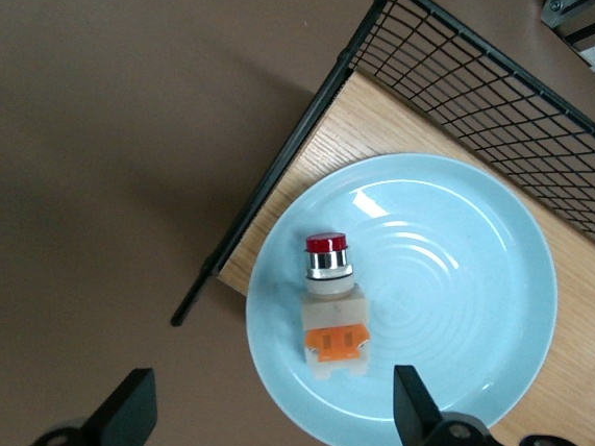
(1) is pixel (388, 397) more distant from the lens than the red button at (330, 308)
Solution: Yes.
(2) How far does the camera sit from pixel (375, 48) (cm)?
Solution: 38.9 centimeters.
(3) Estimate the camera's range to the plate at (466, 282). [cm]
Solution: 25.0 centimeters.
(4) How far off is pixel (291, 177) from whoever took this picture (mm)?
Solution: 244 millimeters.
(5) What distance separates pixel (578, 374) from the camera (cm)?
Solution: 27.0 centimeters.
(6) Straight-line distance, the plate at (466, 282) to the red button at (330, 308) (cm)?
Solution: 9.4 centimeters.
